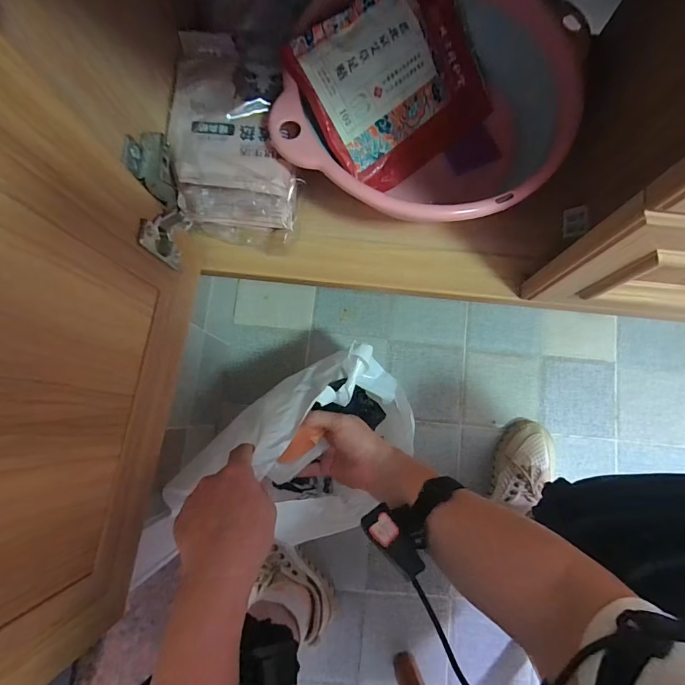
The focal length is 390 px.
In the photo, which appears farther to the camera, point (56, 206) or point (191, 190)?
point (191, 190)

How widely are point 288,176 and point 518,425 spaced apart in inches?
23.01

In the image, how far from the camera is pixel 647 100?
343mm

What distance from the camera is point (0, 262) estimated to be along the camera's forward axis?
206mm

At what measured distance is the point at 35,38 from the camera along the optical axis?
0.238m

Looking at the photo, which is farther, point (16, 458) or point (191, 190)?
point (191, 190)

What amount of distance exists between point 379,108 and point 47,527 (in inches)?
17.24

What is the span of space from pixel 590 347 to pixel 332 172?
648 millimetres

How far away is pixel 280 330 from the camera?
74.8 centimetres

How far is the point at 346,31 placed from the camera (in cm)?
36.4

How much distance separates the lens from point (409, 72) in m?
0.391

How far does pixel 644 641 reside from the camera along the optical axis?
0.213 m

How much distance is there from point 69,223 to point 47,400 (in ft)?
0.354

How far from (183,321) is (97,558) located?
0.211 metres

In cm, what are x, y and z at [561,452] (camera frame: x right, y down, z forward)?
(41.5, 20.9, 70.2)

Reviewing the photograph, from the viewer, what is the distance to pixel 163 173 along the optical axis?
1.141 ft

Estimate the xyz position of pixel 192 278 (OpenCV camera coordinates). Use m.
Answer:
(-0.149, -0.064, 0.408)

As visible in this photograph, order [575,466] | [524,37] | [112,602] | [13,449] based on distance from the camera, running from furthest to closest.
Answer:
[575,466] → [524,37] → [112,602] → [13,449]

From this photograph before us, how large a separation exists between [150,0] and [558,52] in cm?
36.3

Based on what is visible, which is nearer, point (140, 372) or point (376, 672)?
point (140, 372)

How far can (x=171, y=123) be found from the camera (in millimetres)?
384

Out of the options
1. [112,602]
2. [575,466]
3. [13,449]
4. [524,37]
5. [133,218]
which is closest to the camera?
[13,449]

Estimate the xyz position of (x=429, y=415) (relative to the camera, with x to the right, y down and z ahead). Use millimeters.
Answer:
(168, 140, 724)
